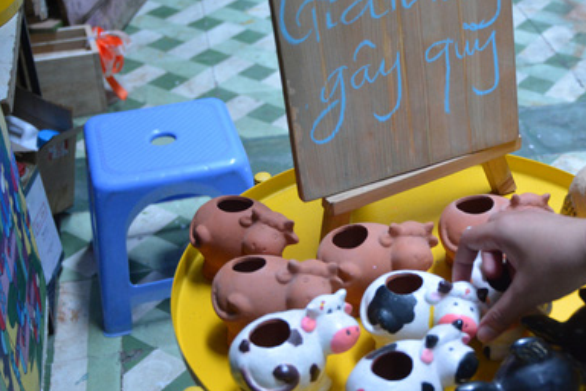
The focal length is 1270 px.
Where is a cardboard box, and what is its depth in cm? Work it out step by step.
Location: (51, 150)
Opposite edges: (35, 95), (64, 210)
Size in the image = √((64 - 35)² + (210 - 95)²) = 119 px
Physical size ≈ 17.4 cm
Depth = focal length · physical size / size in the image = 1270 · 17.4 / 119 = 185.7 cm
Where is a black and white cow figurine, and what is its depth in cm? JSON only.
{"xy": [408, 387], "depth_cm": 95.8}
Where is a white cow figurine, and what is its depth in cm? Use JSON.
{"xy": [290, 356], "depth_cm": 98.4}
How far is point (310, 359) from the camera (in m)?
0.991
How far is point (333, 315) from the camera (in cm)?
101.4
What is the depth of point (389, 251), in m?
1.108
